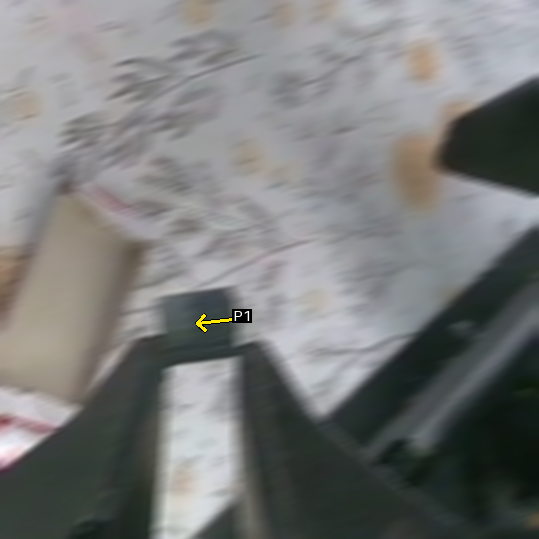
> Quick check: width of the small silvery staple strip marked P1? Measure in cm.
1.3cm
